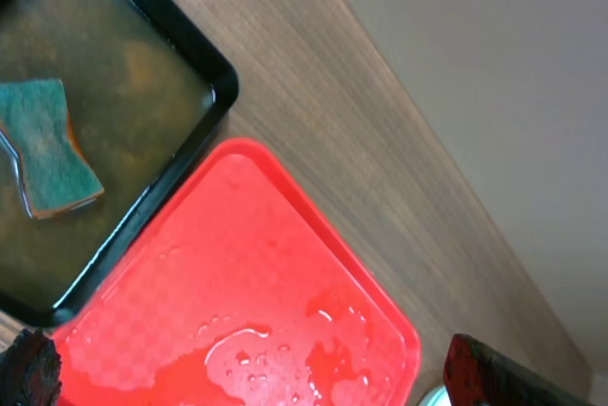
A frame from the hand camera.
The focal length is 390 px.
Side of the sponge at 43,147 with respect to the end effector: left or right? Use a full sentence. With the gripper as reference, the sponge at 43,147 sits to the left.
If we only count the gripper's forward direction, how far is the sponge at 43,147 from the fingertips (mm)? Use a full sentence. The fingertips would draw even with the sponge at 43,147 after a forward move of 200 millimeters.
